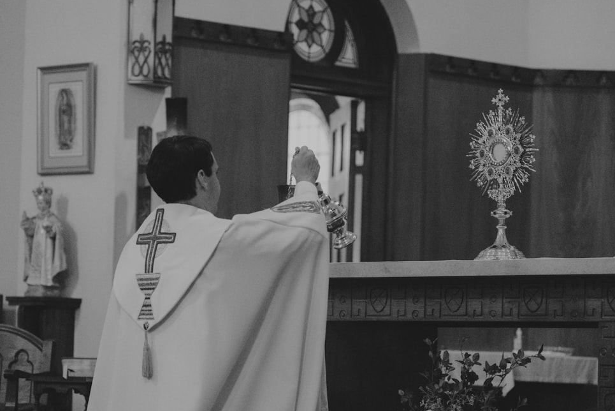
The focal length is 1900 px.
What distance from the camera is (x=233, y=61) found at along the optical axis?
14.2 meters

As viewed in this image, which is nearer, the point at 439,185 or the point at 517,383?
the point at 517,383

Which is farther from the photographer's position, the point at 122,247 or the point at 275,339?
the point at 122,247

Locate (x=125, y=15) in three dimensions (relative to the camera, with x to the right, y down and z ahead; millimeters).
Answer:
(-1281, -1337, 13424)

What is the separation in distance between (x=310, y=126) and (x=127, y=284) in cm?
1474

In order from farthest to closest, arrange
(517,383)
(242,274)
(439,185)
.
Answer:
(439,185) > (517,383) > (242,274)

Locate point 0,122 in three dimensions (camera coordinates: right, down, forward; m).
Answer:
(-2.33, -0.63, 14.42)

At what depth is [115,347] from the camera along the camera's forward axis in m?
6.93

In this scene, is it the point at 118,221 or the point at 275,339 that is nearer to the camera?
the point at 275,339

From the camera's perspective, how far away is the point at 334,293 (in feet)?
30.1

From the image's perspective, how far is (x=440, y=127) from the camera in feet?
51.4

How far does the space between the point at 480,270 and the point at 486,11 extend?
8.42 meters

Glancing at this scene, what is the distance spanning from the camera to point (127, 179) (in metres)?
13.4

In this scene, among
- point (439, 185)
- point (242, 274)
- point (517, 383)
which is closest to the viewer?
point (242, 274)

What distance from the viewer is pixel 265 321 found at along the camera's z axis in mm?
6892

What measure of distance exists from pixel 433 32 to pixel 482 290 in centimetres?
771

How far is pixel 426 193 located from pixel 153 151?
8713 mm

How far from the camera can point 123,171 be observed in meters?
13.4

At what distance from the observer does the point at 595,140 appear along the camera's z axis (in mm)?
16017

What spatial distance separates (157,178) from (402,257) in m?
8.73

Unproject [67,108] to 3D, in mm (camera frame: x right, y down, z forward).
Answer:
(-1732, -698, 13763)

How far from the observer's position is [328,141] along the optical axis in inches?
836

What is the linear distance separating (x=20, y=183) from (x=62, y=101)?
807 mm
